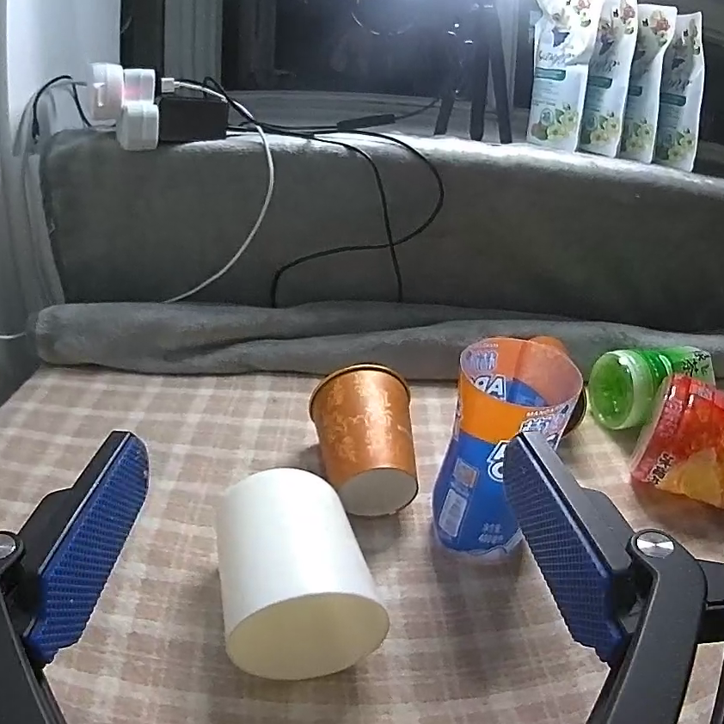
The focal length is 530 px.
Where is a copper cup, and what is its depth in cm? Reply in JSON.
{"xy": [358, 408], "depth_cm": 33.1}
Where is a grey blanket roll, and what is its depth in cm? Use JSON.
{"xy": [152, 338], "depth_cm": 45.9}
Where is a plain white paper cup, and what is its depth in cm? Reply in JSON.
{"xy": [304, 610], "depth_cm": 19.0}
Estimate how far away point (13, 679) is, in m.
0.045
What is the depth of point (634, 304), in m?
0.495
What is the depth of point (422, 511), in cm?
32.8
